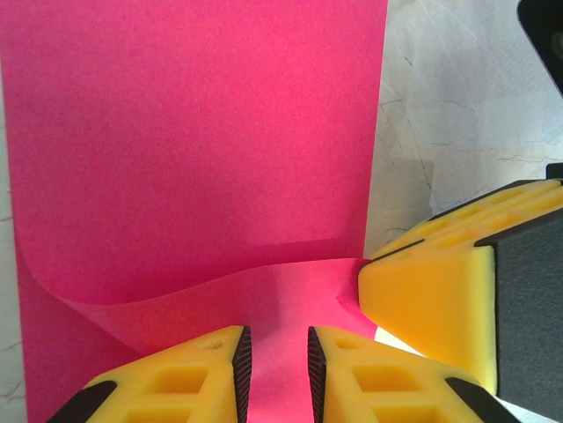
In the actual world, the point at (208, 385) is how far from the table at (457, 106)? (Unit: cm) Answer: It's about 13.9 cm.
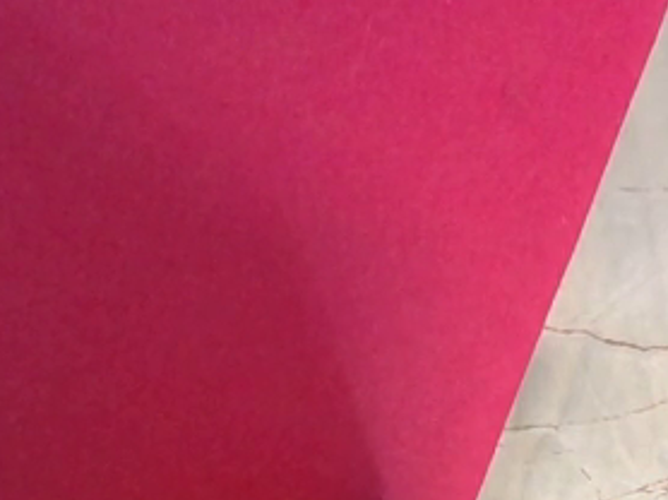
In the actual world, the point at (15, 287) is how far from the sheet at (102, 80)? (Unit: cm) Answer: It's about 1.6 cm.
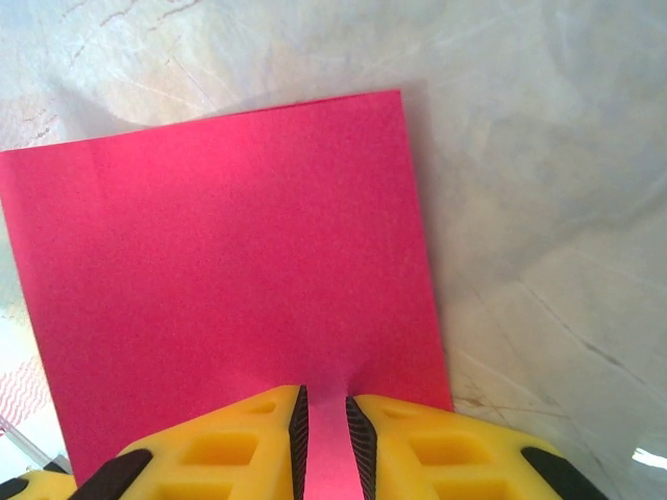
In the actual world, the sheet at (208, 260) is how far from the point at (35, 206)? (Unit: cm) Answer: It's about 5.7 cm.
